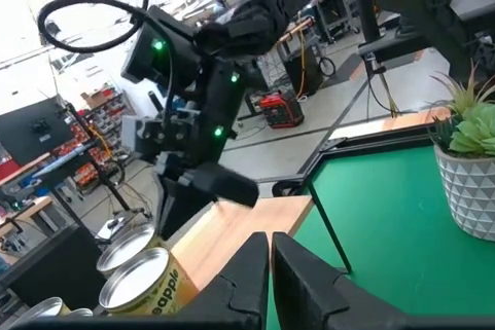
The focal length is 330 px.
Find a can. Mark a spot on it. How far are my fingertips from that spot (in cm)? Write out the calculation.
Where the fingertips would meet: pixel (269, 246), depth ≈ 11.0 cm
Can: pixel (140, 240), depth ≈ 34.8 cm
Forward = object depth - fingertip depth = 34.8 - 11.0 = 23.8 cm
Right of the fingertips ≈ -11.3 cm
Down from the fingertips ≈ 3.5 cm
Total distance = √(forward² + right² + down²) = √(23.8² + (-11.3)² + 3.5²) = 26.6 cm
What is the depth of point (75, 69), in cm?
517.9
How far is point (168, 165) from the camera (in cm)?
35.2
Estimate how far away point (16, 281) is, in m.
2.200
